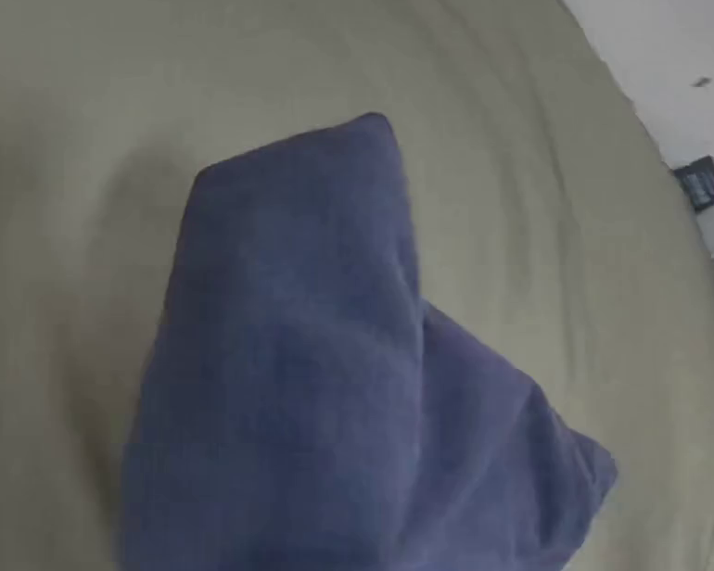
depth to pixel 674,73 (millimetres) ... 1033
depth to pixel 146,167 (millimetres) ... 158
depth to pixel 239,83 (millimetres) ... 199
